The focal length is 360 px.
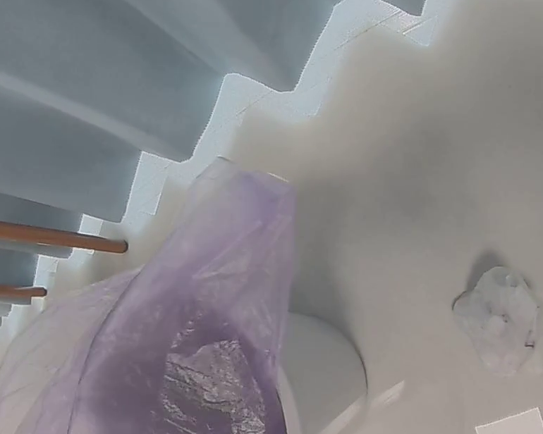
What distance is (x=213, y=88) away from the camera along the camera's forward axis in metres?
0.574

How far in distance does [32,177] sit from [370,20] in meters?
0.560

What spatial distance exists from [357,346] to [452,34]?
16.94 inches

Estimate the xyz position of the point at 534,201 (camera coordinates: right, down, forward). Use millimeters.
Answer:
(289, -26, 358)

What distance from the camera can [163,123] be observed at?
0.517 m

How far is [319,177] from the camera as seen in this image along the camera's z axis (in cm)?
50.2

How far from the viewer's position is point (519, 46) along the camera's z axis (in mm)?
402

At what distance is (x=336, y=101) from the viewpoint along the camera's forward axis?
20.43 inches

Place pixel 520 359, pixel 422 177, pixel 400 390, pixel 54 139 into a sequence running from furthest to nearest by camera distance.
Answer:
pixel 54 139 > pixel 422 177 > pixel 400 390 > pixel 520 359

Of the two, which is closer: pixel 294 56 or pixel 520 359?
pixel 520 359

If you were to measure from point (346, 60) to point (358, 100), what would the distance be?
76 millimetres

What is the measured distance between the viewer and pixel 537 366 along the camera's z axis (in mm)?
314

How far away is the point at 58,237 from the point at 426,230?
1.836 feet

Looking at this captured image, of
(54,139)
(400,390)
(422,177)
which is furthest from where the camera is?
(54,139)

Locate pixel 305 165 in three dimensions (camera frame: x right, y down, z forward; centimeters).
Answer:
(4.8, -7.2, 51.7)

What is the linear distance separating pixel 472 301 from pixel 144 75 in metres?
0.481

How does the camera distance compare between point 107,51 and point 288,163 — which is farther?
point 288,163

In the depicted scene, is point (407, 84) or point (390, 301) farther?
point (407, 84)

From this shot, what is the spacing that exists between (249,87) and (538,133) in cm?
42.9

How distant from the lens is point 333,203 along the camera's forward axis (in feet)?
1.581

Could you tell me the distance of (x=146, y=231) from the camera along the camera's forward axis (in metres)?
0.659

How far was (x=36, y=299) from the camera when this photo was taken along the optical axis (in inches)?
31.73

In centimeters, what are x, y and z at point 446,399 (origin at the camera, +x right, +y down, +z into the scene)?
(19.9, 19.5, 35.0)
